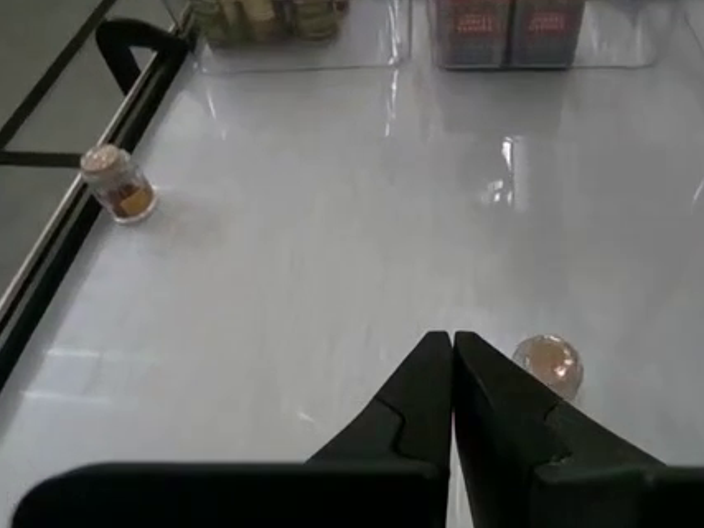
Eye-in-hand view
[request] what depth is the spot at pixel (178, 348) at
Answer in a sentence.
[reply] The distance between the camera and the spot at pixel (178, 348) comes out to 391 mm.
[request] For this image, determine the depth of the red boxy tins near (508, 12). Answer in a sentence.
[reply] The red boxy tins near (508, 12) lie at roughly 464 mm from the camera.
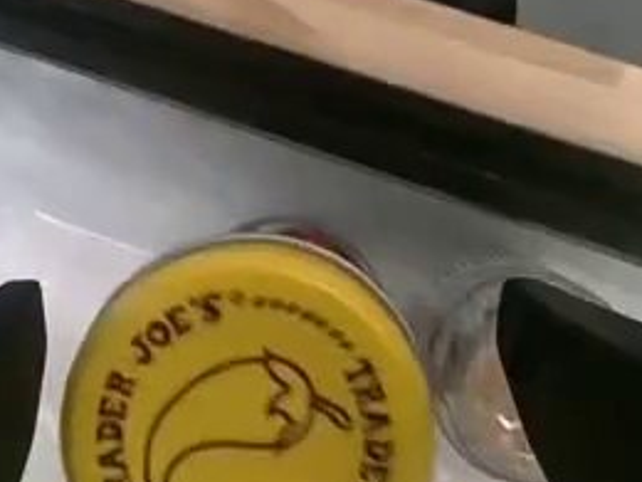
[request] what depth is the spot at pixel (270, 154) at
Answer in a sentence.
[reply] The distance between the camera and the spot at pixel (270, 154) comes out to 212 mm.
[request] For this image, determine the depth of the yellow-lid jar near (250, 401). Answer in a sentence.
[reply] The yellow-lid jar near (250, 401) lies at roughly 106 mm from the camera.
